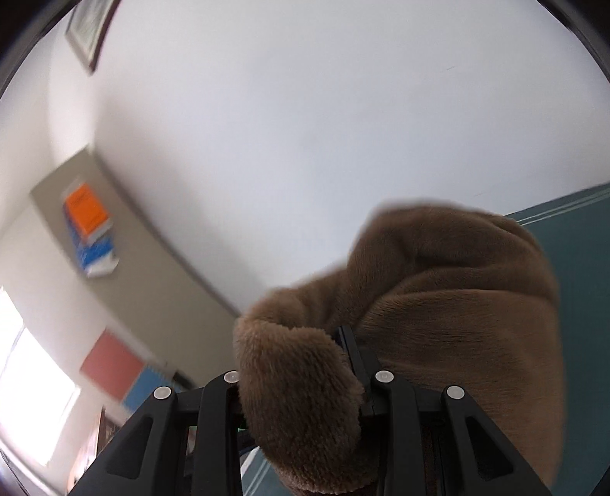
### farther from camera: the spot at pixel (337, 427) or the spot at pixel (372, 242)? Tell me briefly.
Looks like the spot at pixel (372, 242).

### What is the depth value of the spot at pixel (384, 384)? Use inches. No need to be exact. Tell me briefly.
Somewhere near 3 inches.

### Find the distance between the spot at pixel (272, 376) and the spot at pixel (372, 242). Use inches. No need to be exact. Tell me briefly.
approx 5 inches

### Kindly provide the distance between the spot at pixel (337, 427) and the spot at pixel (259, 383). Use inches. No need to be exact. Tell me briefly.
roughly 1 inch

### The spot at pixel (355, 452) is how far from the camera? Use inches. No need to be exact. Tell me briefly.
About 2 inches.

### what depth is the spot at pixel (373, 384) at
Use inches. No need to be exact. Tell me briefly.
I'd say 3 inches.

### Distance from the spot at pixel (355, 452) to the spot at pixel (384, 384)? Use inches. No need to be exact. Tell me briefly.
roughly 1 inch

